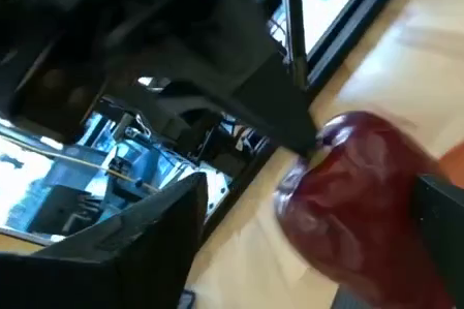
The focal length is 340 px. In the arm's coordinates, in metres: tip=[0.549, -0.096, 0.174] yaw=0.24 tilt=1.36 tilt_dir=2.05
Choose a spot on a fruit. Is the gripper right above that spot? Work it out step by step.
Fruit: at (358, 194)
Where the gripper would land: (319, 192)
Error right in the picture ≈ 0.010 m
Error up in the picture ≈ -0.002 m
Picture right, in the arm's axes = (cos(yaw), sin(yaw)) = (cos(0.24), sin(0.24)) = (0.971, 0.238)
Picture up, in the arm's axes = (-sin(yaw), cos(yaw)) = (-0.238, 0.971)
Move = error right × picture right + error up × picture up = 0.010 × (0.971, 0.238) + (-0.002) × (-0.238, 0.971) = (0.010, 0.000) m
Goal = tip + move = (0.549, -0.096) + (0.010, 0.000) = (0.559, -0.096) m
Length of the move = √(0.010² + 0.000²) = 0.010 m
Lined up (within 0.02 m)? 0.010 < 0.02, so yes
